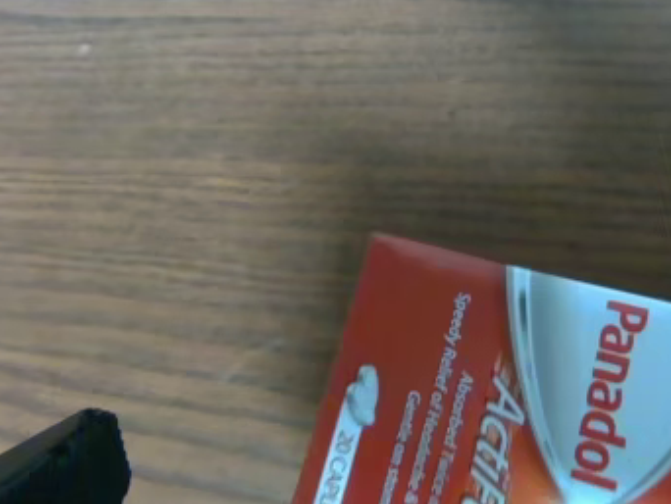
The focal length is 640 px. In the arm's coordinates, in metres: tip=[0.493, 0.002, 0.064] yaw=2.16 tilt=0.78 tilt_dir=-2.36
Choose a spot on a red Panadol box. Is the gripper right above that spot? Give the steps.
Red Panadol box: at (538, 393)
Where the gripper would land: (440, 432)
Error right in the picture ≈ 0.020 m
Error up in the picture ≈ 0.008 m
Picture right, in the arm's axes = (cos(yaw), sin(yaw)) = (cos(2.16), sin(2.16)) = (-0.556, 0.831)
Picture up, in the arm's axes = (-sin(yaw), cos(yaw)) = (-0.831, -0.556)
Move = error right × picture right + error up × picture up = 0.020 × (-0.556, 0.831) + 0.008 × (-0.831, -0.556) = (-0.018, 0.012) m
New position = tip + move = (0.493, 0.002) + (-0.018, 0.012) = (0.475, 0.014) m
Length of the move = √((-0.018)² + 0.012²) = 0.022 m
Lined up (within 0.02 m)? 0.022 ≥ 0.02, so no
